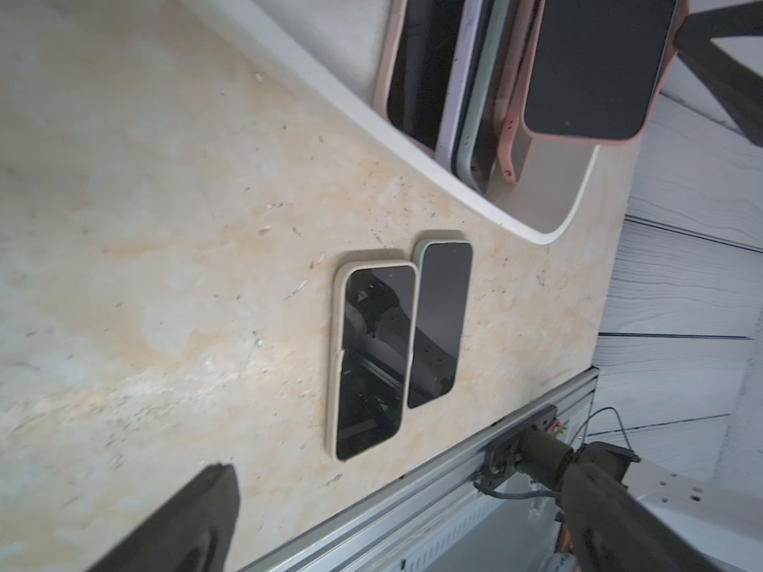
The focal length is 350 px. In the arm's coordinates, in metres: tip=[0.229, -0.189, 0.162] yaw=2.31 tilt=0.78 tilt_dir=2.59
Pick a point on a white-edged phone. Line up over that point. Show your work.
White-edged phone: pixel (375, 293)
Spot straight below the gripper: (209, 315)
Gap right in the image ~ 0.112 m
Gap up in the image ~ -0.013 m (measured in the arm's xy plane; from this camera angle, the point appears above the landing spot)
Image right, in the arm's axes = (cos(yaw), sin(yaw)) = (cos(2.31), sin(2.31)) = (-0.674, 0.739)
Image up, in the arm's axes = (-sin(yaw), cos(yaw)) = (-0.739, -0.674)
Move = gap right * image right + gap up * image up = 0.112 * (-0.674, 0.739) + (-0.013) * (-0.739, -0.674) = (-0.066, 0.092) m
New position = tip + move = (0.229, -0.189) + (-0.066, 0.092) = (0.163, -0.097) m
Length of the move = sqrt((-0.066)**2 + 0.092**2) = 0.113 m
Already lined up (within 0.02 m)? 0.113 >= 0.02, so no
